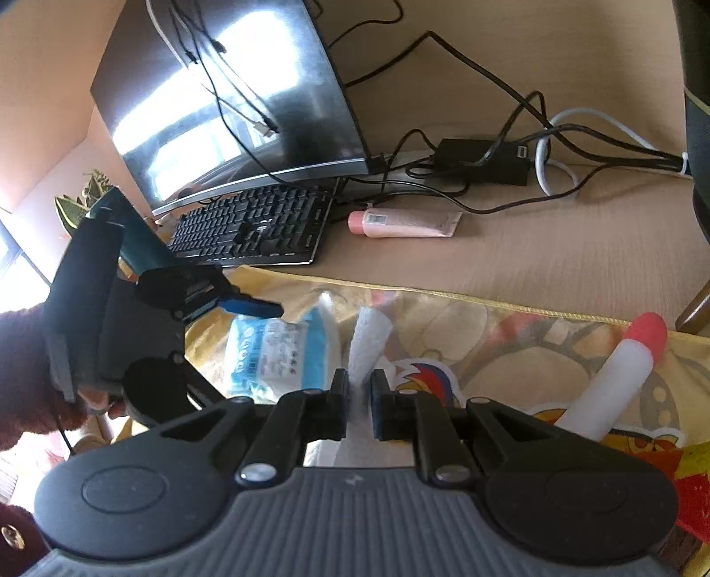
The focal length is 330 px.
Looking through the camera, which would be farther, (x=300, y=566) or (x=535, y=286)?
(x=535, y=286)

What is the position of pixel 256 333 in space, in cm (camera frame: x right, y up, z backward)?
(-7.6, -2.7, -24.9)

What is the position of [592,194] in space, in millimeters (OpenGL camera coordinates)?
(247, 108, -267)

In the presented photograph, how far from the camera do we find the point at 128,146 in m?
0.561

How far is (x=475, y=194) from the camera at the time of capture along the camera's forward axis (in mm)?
343

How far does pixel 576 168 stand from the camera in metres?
0.298

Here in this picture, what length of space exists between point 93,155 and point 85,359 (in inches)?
50.56

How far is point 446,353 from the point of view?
0.231 m

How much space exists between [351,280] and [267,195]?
0.735 feet

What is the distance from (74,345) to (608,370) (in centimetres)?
29.7

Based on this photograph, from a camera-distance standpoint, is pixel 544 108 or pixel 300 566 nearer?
pixel 300 566

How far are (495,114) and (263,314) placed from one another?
0.337 metres

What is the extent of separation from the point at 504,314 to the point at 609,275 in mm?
98

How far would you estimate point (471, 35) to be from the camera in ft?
0.841

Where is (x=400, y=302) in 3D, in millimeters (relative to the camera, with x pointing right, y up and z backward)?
(40, -4, -282)

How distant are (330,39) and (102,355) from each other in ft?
1.390

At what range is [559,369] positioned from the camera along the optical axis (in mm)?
181

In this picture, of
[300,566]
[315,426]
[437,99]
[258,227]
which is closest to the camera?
[300,566]

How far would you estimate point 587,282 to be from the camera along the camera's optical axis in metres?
0.212

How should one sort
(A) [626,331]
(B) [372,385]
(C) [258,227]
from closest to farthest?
(B) [372,385], (A) [626,331], (C) [258,227]

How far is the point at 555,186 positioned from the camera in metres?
0.297

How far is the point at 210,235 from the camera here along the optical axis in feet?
1.657

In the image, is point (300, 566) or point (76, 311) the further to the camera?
point (76, 311)
